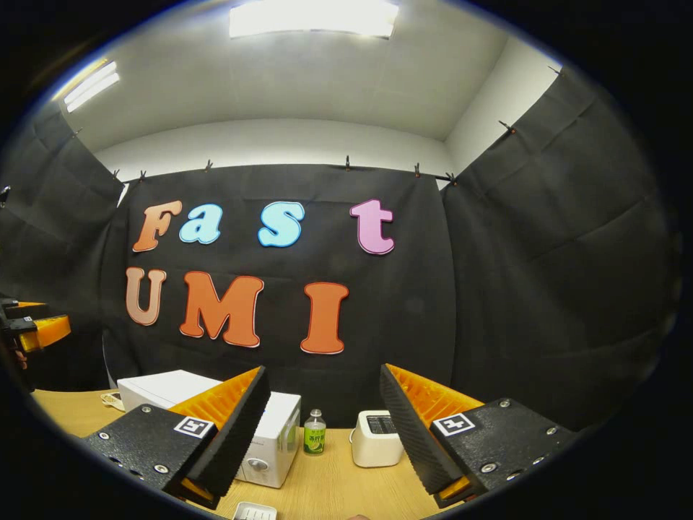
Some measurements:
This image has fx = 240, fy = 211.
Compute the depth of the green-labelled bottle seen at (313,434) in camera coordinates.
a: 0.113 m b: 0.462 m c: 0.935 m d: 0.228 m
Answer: b
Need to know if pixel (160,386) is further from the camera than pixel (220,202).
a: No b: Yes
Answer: a
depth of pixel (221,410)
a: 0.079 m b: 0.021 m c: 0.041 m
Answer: a
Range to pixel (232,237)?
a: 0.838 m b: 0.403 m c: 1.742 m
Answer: a
